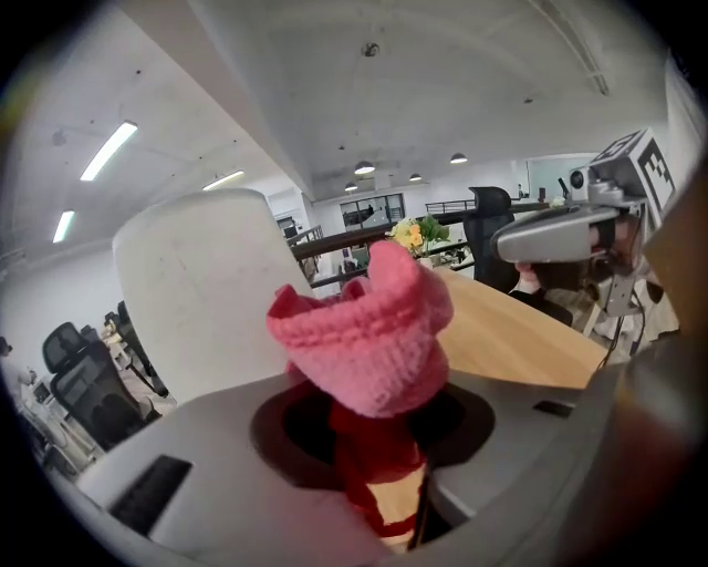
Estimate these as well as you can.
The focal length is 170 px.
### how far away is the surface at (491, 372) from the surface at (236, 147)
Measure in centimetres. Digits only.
528.5

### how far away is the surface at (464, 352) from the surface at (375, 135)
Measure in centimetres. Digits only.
521.6

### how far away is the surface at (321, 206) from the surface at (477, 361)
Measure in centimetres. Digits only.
674.3

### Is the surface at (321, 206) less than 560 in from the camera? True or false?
True.

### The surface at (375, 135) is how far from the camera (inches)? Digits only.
145.0

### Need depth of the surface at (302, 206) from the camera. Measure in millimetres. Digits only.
4408

